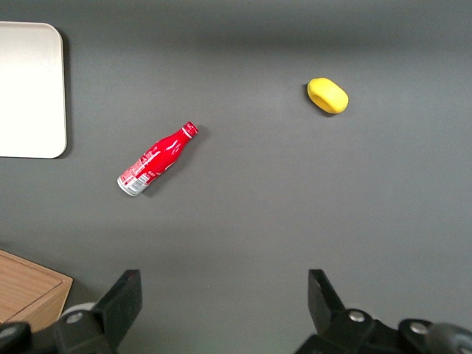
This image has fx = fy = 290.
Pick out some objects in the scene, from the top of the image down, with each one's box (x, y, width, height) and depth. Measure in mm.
- white tray: [0, 22, 66, 137]; 583 mm
- yellow object: [308, 78, 41, 36]; 533 mm
- red bottle: [117, 122, 81, 74]; 540 mm
- wooden box: [0, 250, 72, 81]; 546 mm

